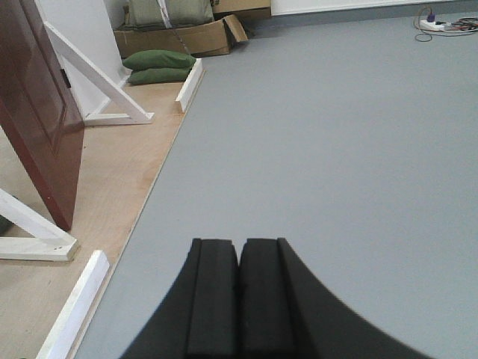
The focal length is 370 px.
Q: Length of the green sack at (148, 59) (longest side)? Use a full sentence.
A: A ruler laid along the green sack at (148, 59) would read about 0.47 meters.
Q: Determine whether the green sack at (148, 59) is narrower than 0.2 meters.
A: Yes
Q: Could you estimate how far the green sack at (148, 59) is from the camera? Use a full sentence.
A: From the lens, the green sack at (148, 59) is about 2.48 meters away.
